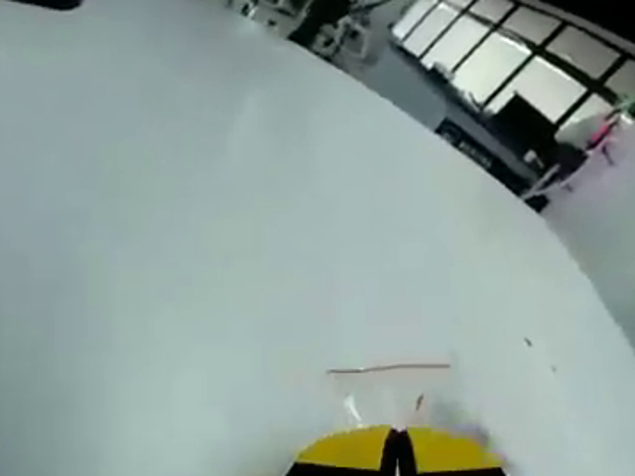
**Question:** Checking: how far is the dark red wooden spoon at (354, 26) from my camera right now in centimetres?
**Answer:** There isn't a dark red wooden spoon in this view.

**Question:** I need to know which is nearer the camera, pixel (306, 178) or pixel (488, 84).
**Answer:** Checking pixel (306, 178) against pixel (488, 84), the one with less depth is pixel (306, 178).

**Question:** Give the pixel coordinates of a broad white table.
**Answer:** (116, 205)

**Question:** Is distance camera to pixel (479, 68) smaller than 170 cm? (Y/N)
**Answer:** N

